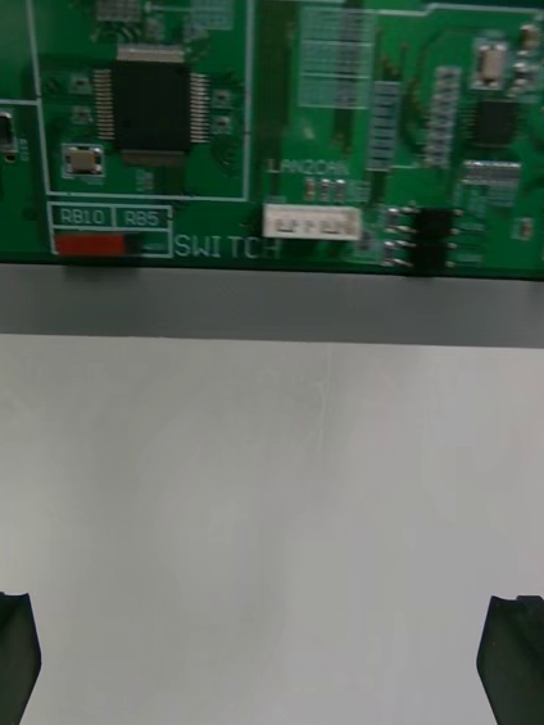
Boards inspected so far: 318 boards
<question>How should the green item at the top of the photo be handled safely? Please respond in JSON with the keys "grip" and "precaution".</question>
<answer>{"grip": "Hold it gently by its edges", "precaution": "Avoid pressing on the components and guard against static discharge"}</answer>
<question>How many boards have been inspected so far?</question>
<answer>So far, 318 boards have been inspected.</answer>
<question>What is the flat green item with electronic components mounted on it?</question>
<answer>A printed circuit board</answer>
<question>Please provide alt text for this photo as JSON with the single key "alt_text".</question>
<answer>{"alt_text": "A green circuit board with chips and a white connector above a pale, plain surface, with two dark gripper fingers at the lower corners."}</answer>
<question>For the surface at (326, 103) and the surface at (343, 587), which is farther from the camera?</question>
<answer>the surface at (343, 587)</answer>
